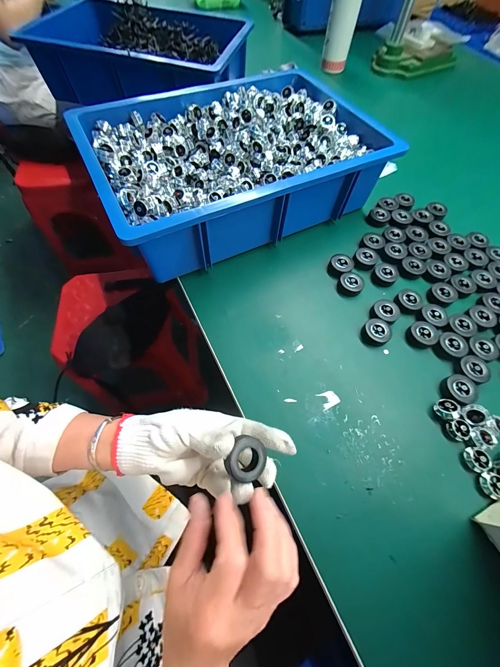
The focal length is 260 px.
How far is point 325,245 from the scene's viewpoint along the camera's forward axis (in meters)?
0.46

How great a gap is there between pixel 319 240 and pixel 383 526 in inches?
16.36

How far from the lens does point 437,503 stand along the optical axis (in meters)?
0.28

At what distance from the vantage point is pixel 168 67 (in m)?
0.57

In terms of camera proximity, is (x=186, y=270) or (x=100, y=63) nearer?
(x=186, y=270)

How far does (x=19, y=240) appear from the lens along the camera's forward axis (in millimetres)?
1631

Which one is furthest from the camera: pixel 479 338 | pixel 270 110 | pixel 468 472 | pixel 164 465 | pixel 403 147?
pixel 270 110

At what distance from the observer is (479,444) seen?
1.001 feet

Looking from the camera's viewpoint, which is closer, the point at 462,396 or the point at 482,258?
the point at 462,396

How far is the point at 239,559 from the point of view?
17.2 centimetres

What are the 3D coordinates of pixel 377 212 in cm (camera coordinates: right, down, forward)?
(24.1, -22.8, 49.4)

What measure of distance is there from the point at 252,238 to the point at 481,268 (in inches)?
15.34

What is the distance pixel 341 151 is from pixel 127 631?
0.70m

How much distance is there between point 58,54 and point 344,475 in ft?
3.29

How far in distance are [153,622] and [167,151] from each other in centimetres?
67.5

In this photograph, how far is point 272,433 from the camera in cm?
25.7

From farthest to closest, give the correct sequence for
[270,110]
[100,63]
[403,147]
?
[100,63], [270,110], [403,147]

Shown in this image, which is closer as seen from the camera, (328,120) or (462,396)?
(462,396)

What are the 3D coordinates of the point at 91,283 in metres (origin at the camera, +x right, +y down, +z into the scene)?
(-0.473, -0.150, 0.776)

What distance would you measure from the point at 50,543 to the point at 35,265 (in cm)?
196.8

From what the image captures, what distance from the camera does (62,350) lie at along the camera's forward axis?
2.191ft

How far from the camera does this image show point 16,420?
0.942 feet

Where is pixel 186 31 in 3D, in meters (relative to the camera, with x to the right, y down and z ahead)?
(-0.171, -0.810, 0.699)
